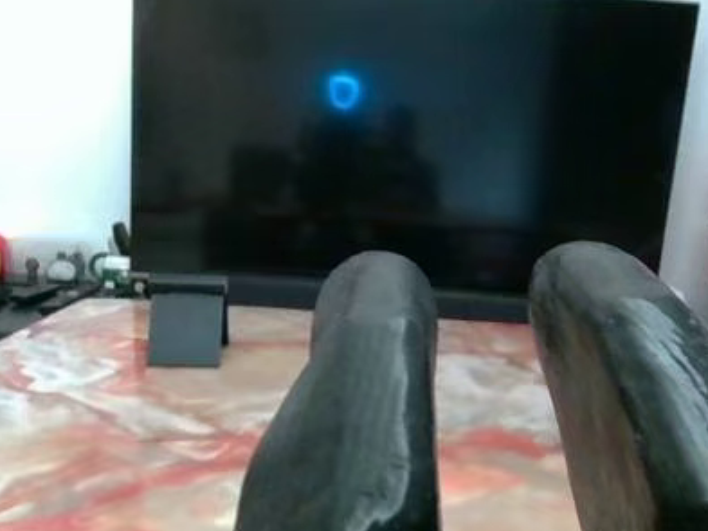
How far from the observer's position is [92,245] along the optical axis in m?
1.617

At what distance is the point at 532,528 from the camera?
15.41 inches

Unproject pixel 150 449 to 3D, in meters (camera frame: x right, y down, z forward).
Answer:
(-0.132, 0.119, 0.471)

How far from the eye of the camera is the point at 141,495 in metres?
0.410

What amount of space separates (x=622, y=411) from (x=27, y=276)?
1.681 metres

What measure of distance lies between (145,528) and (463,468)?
198mm

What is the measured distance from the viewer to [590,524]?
0.082 m

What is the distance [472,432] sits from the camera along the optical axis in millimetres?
523

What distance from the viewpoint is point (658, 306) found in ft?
0.241

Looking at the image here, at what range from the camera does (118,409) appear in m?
0.535

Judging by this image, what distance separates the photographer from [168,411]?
539 millimetres

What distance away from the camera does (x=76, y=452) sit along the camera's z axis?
18.14 inches

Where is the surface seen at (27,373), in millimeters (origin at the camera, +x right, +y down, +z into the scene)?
(-268, 89, 606)

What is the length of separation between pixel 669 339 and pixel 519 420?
19.92 inches

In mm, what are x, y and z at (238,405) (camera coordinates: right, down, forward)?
(-88, 107, 555)
